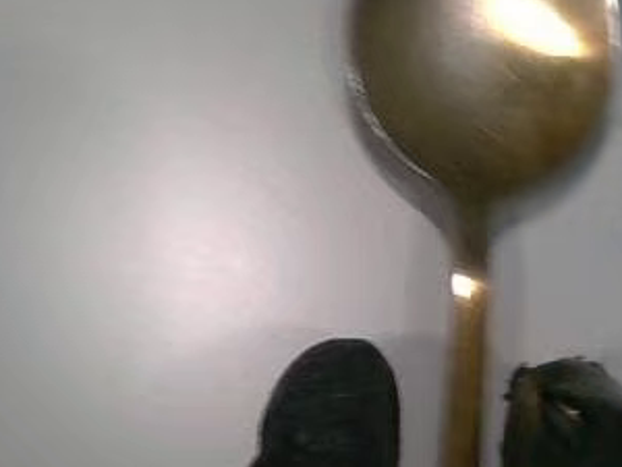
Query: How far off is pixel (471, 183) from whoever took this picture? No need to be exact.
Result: Around 114 mm.
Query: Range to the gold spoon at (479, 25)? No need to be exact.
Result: 116 mm, roughly.
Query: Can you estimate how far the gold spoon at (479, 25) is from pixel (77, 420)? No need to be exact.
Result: That's roughly 74 mm.
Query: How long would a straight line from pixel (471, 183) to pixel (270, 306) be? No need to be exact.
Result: Looks like 32 mm.
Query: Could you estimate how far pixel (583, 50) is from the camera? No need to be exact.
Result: Depth: 109 mm.
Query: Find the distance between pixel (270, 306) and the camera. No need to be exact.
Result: About 110 mm from the camera.
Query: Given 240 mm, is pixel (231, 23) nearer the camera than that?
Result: yes
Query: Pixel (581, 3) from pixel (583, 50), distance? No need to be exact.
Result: Roughly 6 mm in a straight line.
